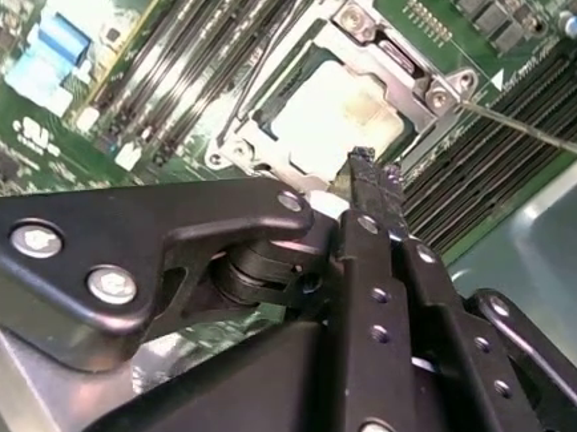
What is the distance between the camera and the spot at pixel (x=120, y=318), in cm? 6.8
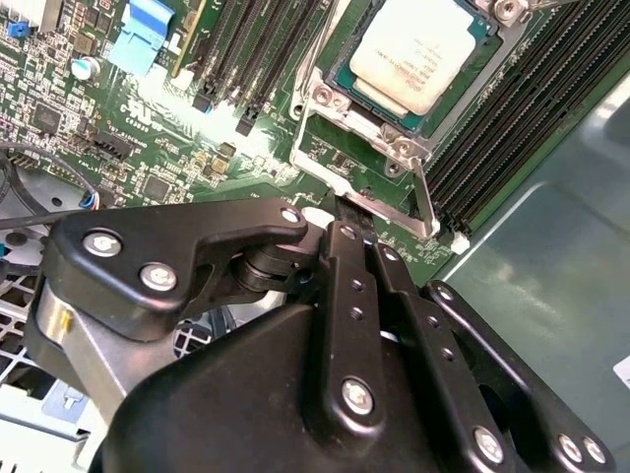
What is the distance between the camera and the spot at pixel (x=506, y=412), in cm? 9.4
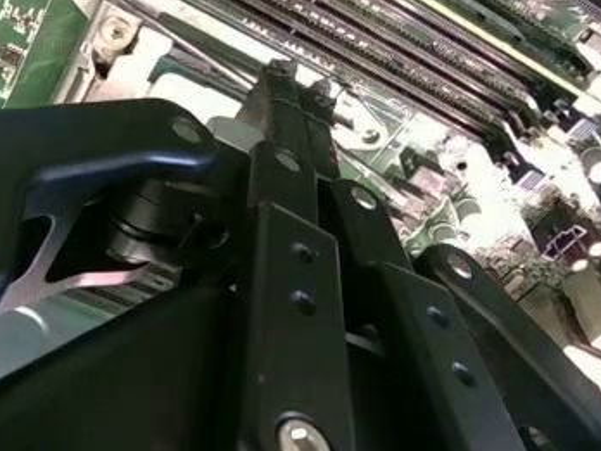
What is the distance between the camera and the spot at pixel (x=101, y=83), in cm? 18.4
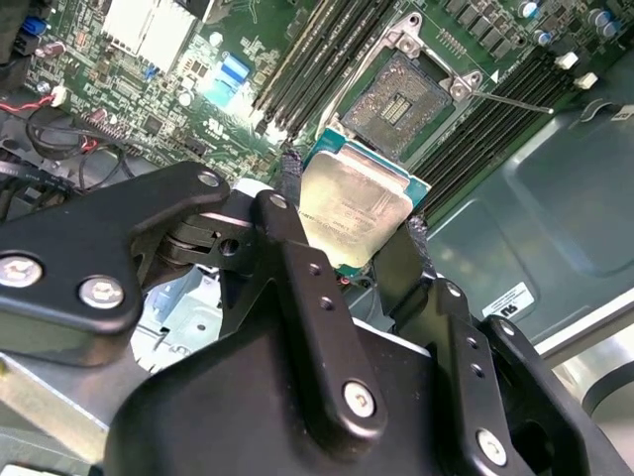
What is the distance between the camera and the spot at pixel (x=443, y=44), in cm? 24.5
